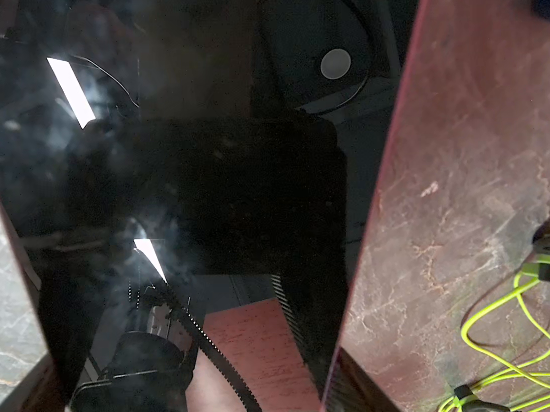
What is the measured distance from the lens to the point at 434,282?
0.551ft

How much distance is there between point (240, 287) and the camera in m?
0.082

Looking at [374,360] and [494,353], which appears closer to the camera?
[374,360]

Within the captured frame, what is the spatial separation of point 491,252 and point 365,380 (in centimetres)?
10.2

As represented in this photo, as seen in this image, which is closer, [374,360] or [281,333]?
[281,333]

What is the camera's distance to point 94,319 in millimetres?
79

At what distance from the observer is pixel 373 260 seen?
14.0 centimetres

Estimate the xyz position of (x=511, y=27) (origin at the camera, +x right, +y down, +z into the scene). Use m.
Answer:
(0.054, -0.040, 0.092)

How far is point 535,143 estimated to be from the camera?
0.126 meters

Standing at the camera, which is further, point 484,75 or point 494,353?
point 494,353

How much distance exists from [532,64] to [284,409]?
11.0 centimetres

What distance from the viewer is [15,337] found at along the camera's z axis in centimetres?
10.1

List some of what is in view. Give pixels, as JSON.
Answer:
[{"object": "phone", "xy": [158, 187]}]

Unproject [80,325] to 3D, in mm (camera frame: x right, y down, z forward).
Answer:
(-49, 28, 79)

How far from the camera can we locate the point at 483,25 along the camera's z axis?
89mm

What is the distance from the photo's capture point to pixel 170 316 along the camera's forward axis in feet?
0.273

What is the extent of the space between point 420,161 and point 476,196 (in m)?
0.034

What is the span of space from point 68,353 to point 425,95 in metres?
0.112
